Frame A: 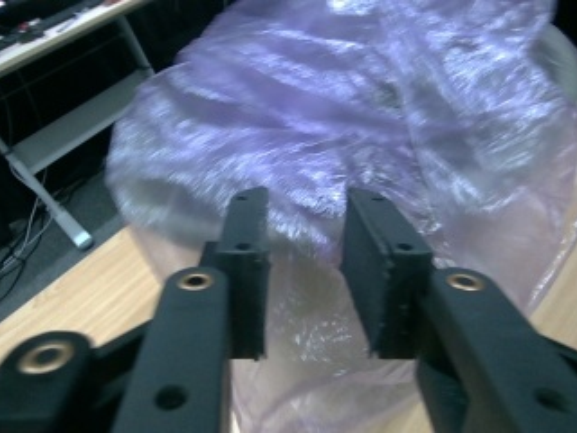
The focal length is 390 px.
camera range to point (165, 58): 1.9 meters
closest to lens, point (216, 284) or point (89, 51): point (216, 284)
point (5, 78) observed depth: 1.6 meters
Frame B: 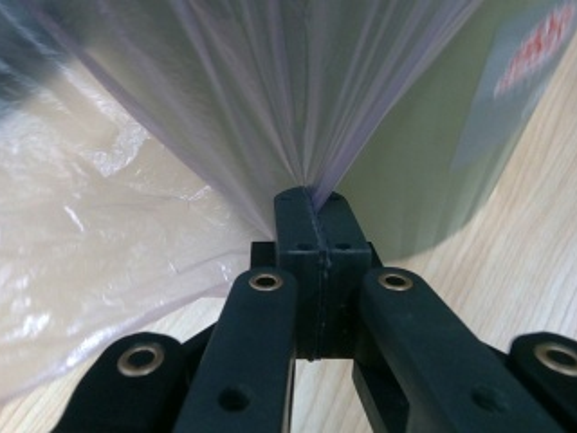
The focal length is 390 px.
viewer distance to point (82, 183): 0.2 meters
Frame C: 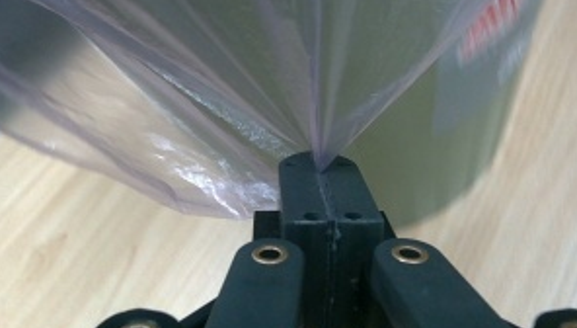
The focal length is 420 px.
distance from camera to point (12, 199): 0.3 meters
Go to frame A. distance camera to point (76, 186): 2.0 meters
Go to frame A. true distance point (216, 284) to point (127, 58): 2.2 meters
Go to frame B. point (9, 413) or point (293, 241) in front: point (293, 241)
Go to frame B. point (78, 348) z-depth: 0.2 meters
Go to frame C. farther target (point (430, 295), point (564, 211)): point (564, 211)
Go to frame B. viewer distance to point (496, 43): 0.1 meters
